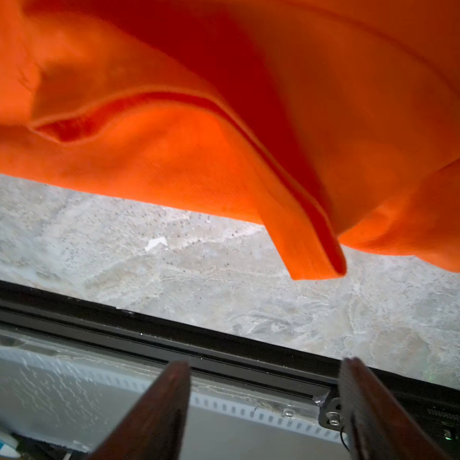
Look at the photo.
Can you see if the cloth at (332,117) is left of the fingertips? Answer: Nope
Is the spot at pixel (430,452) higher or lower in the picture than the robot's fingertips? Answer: Lower
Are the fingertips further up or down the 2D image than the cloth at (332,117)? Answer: Down
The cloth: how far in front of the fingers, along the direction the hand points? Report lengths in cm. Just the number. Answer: 5.2
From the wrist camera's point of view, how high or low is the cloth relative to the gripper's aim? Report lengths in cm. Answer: up 7.6
